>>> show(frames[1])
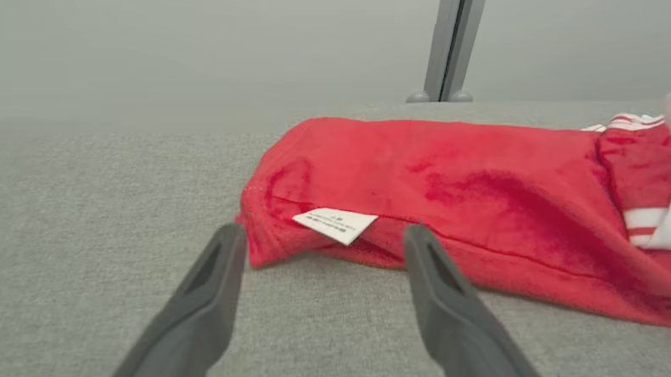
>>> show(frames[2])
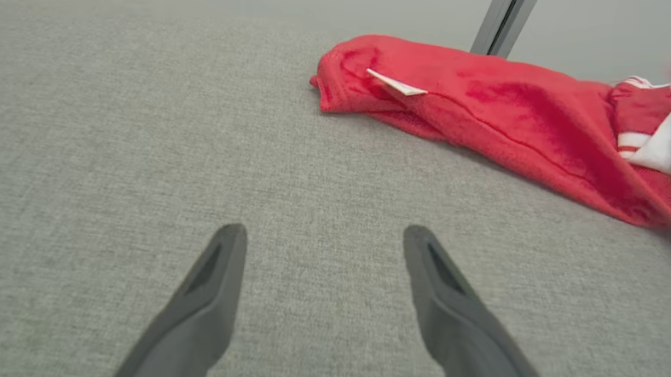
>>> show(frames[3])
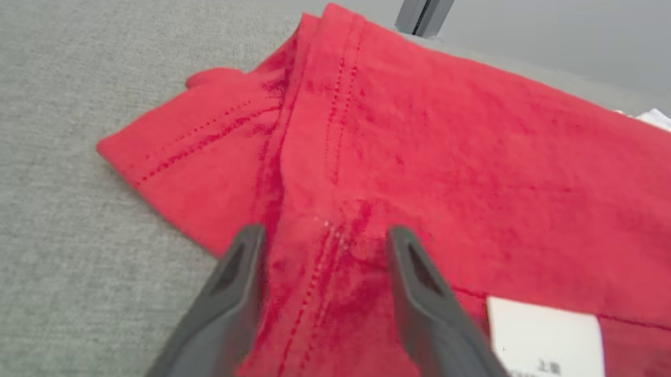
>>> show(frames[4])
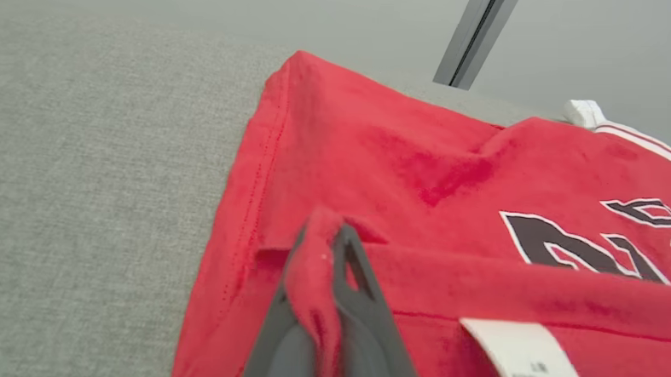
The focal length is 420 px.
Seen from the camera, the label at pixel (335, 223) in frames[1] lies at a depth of 18.0 centimeters.
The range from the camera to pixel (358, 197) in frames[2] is 19.7 centimeters.
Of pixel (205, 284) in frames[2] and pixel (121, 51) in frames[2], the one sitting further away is pixel (121, 51) in frames[2].
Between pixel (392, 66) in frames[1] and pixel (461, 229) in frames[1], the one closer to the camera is pixel (461, 229) in frames[1].
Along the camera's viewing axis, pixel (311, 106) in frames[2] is 25.2 centimeters out.
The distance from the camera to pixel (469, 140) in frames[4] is 25.2 centimeters.
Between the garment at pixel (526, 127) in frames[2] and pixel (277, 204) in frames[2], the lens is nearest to pixel (277, 204) in frames[2].
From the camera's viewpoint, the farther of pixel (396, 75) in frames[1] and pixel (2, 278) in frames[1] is pixel (396, 75) in frames[1].
